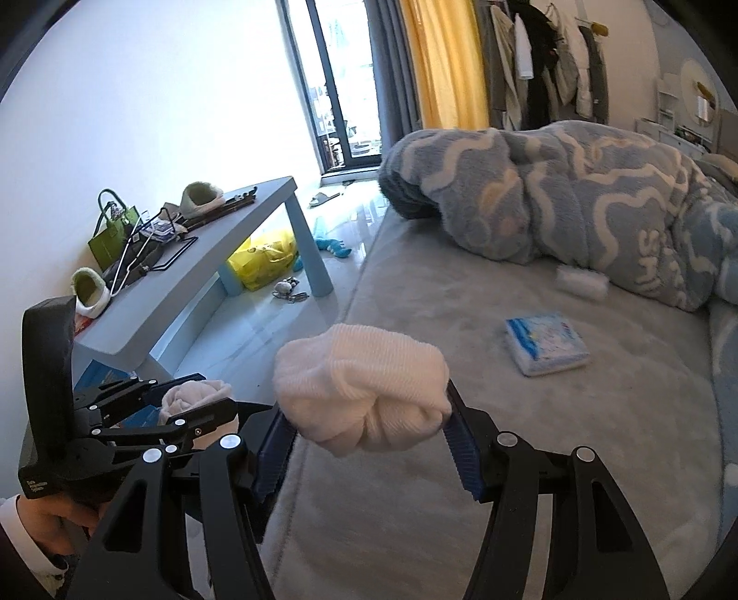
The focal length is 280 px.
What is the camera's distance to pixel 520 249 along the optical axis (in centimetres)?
30.1

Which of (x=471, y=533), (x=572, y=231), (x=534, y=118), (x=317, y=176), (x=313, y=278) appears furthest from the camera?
(x=317, y=176)

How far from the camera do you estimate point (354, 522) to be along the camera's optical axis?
14.2cm

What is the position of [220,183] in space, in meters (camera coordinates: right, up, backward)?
(-0.715, 0.621, -1.132)

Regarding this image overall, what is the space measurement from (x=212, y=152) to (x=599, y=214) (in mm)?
1439

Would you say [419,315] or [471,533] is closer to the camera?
[471,533]

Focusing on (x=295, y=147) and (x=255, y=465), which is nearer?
(x=255, y=465)

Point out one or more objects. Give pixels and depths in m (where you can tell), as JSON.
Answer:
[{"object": "small white wad", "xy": [581, 284], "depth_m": 0.246}, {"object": "green bag", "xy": [112, 234]}, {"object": "blue-and-white tissue pack", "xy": [546, 341], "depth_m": 0.201}, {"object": "rumpled blue wavy blanket", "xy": [577, 198], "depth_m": 0.243}, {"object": "grey bed", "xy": [577, 439], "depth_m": 0.146}]

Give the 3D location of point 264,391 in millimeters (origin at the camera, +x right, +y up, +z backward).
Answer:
(-311, -238, -782)

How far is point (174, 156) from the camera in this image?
825 millimetres

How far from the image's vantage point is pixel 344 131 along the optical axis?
1968 millimetres

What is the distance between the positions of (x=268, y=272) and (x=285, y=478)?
1.099m

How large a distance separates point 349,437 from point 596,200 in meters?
0.351

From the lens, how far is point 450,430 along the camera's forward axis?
0.290 feet

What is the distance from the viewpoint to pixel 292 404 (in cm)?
8.4

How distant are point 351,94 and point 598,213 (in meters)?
2.244

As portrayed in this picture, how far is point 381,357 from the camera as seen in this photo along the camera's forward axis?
84 millimetres

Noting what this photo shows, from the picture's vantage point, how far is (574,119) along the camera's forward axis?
1.196 m
